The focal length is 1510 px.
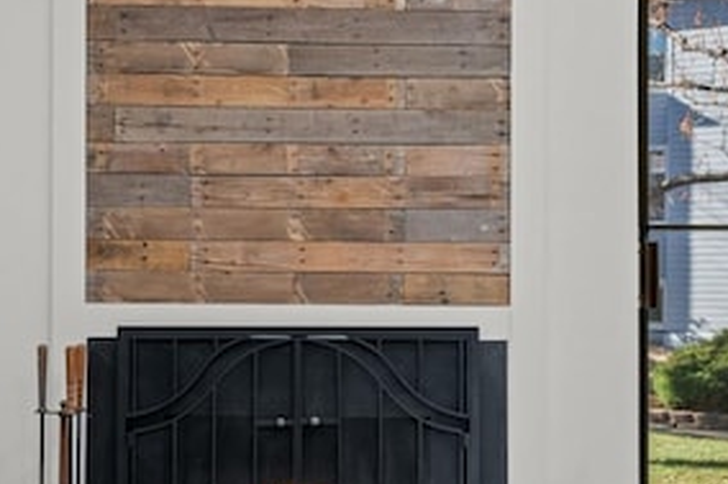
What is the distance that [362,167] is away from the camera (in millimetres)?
4201

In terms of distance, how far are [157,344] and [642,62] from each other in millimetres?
1591

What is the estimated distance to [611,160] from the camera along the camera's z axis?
167 inches

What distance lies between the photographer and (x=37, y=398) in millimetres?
4205

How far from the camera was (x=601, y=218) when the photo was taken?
426 centimetres

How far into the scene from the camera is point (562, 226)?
425 cm

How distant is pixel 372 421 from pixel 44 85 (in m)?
1.30

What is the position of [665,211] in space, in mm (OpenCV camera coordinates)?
(861, -88, 4354)

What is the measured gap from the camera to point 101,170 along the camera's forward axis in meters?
4.19

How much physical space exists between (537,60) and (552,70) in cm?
6

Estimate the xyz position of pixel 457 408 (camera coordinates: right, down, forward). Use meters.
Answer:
(0.25, 0.45, 4.14)

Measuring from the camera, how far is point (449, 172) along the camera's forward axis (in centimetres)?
421

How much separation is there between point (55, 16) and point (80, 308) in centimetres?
81

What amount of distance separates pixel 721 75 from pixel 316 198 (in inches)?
48.7

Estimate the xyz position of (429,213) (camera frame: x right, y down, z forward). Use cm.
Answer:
(18, -8, 421)

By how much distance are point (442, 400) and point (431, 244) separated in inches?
17.1

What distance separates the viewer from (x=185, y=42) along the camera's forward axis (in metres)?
4.19

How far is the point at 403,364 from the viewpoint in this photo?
4136mm
